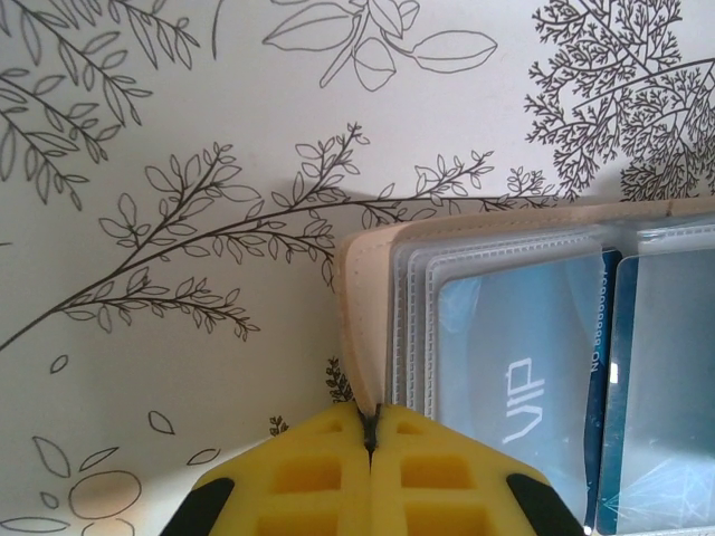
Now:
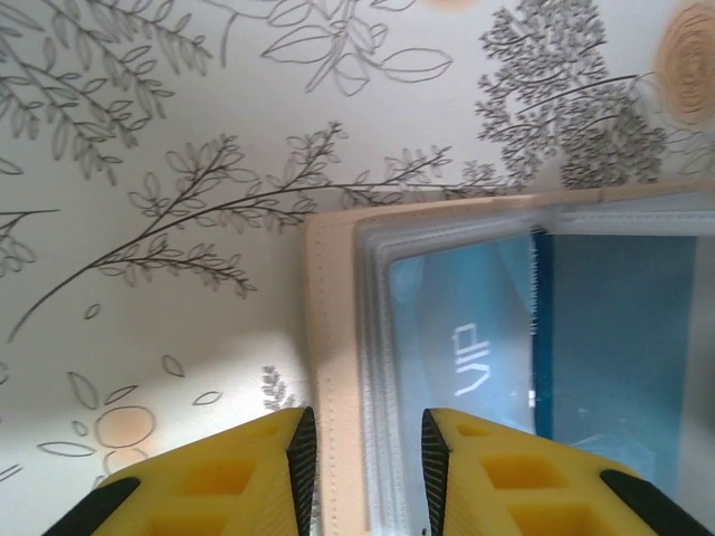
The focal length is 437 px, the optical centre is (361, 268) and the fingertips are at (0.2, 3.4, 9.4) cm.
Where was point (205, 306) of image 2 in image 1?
[197, 352]
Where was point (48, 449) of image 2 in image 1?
[11, 526]
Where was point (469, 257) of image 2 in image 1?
[532, 279]
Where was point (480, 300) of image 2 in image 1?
[539, 330]
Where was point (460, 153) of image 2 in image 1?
[505, 159]
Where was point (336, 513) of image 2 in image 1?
out of view
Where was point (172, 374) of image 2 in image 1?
[161, 432]
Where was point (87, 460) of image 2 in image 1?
[61, 534]
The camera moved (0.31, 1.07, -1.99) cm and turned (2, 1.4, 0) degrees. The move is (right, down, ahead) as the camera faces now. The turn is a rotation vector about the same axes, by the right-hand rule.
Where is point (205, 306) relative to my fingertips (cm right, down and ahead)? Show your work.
In image 1: (197, 352)
Lens distortion: small
Without the rotation = (197, 352) rotated by (-2, -1.4, 0) degrees = (183, 369)
Parallax in y = 369 − 306 = 63 px
Pixels from centre = 369 − 268 = 101 px
Depth = (focal length × move down − pixels from centre × move ahead) / parallax = (437 × 1.07 − 101 × (-1.99)) / 63 = (467.59 − (-200.99)) / 63 = 668.58 / 63 = 10.6 cm
Right of the camera = (x − centre x) × depth / focal length = (205 − 361) × 10.6 / 437 = -3.8 cm
Down from the camera = (y − centre y) × depth / focal length = (306 − 268) × 10.6 / 437 = 0.9 cm
Offset = (right, down, depth) − fingertips = (-3.8, 0.9, 10.6) − (0.2, 3.4, 9.4) = (-4.0, -2.5, 1.2) cm
Would closing now pinch that exact spot? no
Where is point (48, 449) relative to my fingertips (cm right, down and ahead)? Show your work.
In image 1: (11, 526)
Lens distortion: small
Without the rotation = (11, 526) rotated by (-2, -1.4, 0) degrees = (-15, 553)
Parallax in y = 553 − 449 = 104 px
Pixels from centre = 553 − 268 = 285 px
Depth = (focal length × move down − pixels from centre × move ahead) / parallax = (437 × 1.07 − 285 × (-1.99)) / 104 = (467.59 − (-567.15)) / 104 = 1034.74 / 104 = 9.9 cm
Right of the camera = (x − centre x) × depth / focal length = (48 − 361) × 9.9 / 437 = -7.1 cm
Down from the camera = (y − centre y) × depth / focal length = (449 − 268) × 9.9 / 437 = 4.1 cm
Offset = (right, down, depth) − fingertips = (-7.1, 4.1, 9.9) − (0.2, 3.4, 9.4) = (-7.3, 0.7, 0.5) cm
Would closing now pinch that exact spot? no
